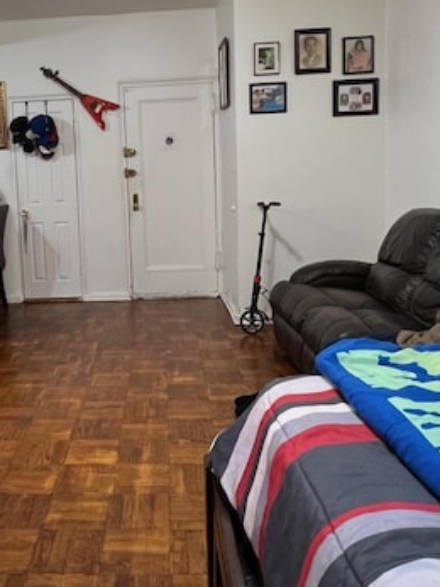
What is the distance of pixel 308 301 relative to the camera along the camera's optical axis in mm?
3233

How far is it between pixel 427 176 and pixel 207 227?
82.1 inches

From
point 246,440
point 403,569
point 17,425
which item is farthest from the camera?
point 17,425

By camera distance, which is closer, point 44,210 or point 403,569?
point 403,569

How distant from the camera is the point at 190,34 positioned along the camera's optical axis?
4894 millimetres

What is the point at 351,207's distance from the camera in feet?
14.2

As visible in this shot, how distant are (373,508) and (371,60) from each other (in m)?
3.85

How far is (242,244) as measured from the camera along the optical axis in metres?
4.34

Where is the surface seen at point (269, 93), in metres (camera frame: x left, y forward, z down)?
(-0.32, 4.05, -1.40)

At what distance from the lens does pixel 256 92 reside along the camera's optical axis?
403 centimetres

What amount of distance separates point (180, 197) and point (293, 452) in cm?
435

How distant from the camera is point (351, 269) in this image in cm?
371

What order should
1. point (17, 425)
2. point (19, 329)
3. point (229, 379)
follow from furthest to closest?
point (19, 329)
point (229, 379)
point (17, 425)

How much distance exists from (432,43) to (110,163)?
8.85 feet

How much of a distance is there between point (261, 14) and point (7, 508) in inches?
134

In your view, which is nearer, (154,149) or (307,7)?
(307,7)

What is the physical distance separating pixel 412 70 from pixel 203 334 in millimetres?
2167

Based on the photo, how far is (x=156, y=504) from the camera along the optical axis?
2.22 meters

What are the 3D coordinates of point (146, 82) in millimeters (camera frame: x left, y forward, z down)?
(656, 4947, -1867)

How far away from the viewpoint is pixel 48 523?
6.84 feet

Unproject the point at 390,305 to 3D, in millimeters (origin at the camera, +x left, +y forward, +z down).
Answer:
(-853, 3337, 30)

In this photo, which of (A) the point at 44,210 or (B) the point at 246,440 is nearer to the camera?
(B) the point at 246,440

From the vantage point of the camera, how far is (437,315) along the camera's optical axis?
2.67m
